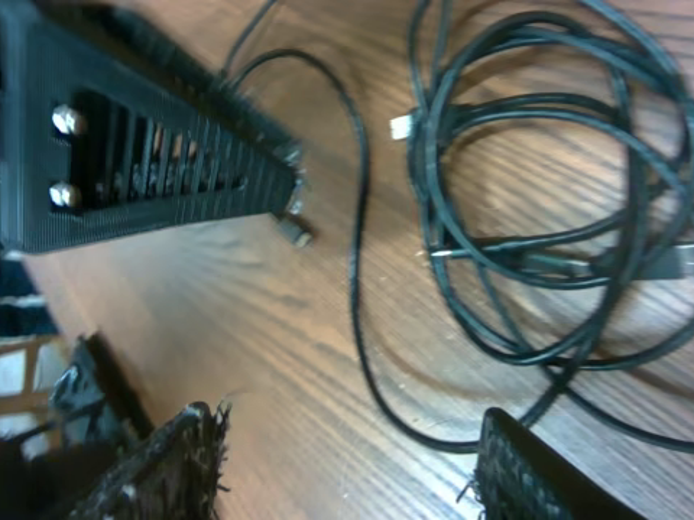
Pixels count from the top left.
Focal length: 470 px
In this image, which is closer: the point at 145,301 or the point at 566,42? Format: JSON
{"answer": "point at 566,42"}

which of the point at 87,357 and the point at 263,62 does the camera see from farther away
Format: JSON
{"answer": "point at 87,357"}

